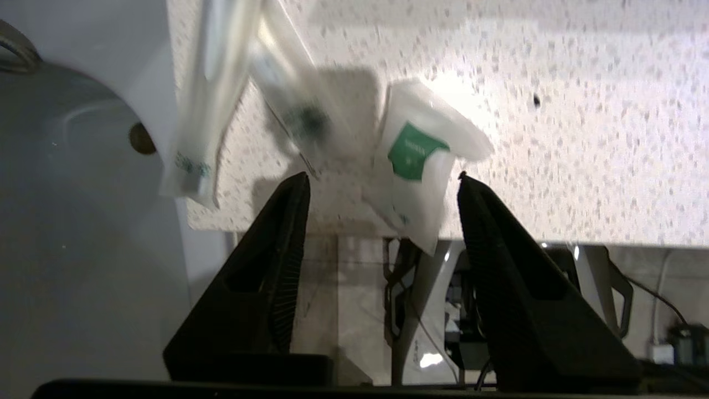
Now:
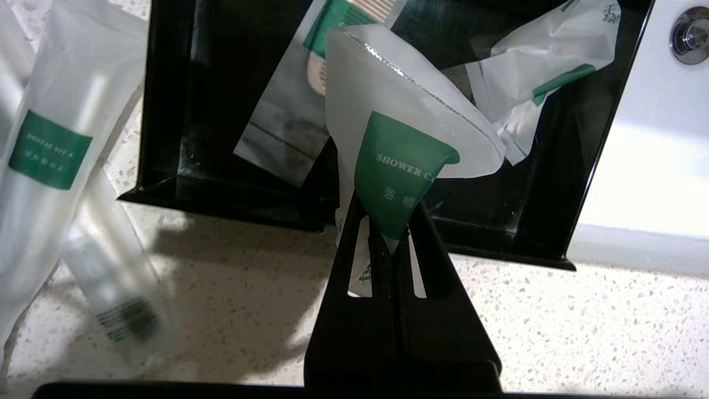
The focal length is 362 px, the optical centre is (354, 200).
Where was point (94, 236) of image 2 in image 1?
[274, 52]
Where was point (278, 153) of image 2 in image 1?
out of view
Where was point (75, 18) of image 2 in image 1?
out of view
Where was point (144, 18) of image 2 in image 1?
out of view
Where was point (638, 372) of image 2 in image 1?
out of view
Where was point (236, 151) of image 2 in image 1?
out of view
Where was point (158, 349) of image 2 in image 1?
[331, 158]
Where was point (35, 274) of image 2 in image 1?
[232, 86]
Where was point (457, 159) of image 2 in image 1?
moved
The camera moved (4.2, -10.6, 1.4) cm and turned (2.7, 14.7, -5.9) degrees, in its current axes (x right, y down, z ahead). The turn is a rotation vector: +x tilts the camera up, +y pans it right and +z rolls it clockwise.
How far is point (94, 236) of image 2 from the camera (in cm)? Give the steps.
Match in image 1: (274, 52)
Lens distortion: small
Corrected for the turn = (274, 52) rotated by (-2.7, -14.7, 5.9) degrees = (188, 46)
Disparity in y = 46 - 236 = -190 px
Pixels from centre = 46 - 200 = -154 px
Depth = (focal length * move down - pixels from centre * move ahead) / disparity = (362 * (-10.6) - (-154) * 1.4) / (-190) = (-3837.2 - (-215.6)) / (-190) = -3621.6 / (-190) = 19.1 cm
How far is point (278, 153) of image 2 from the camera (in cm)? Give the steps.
Match in image 1: out of view, so can't triangulate
Depth ~ 18.8 cm
